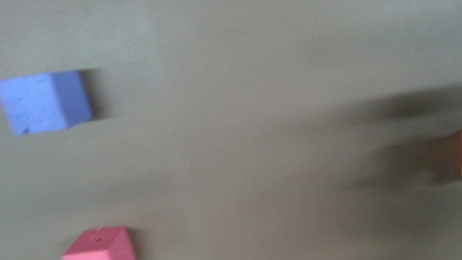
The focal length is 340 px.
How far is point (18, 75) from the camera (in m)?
0.402
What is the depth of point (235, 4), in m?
0.375
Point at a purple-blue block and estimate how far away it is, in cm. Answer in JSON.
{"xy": [39, 103], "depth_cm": 35.6}
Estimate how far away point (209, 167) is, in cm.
44.2
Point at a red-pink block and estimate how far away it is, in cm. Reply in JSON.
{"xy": [100, 258], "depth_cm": 42.4}
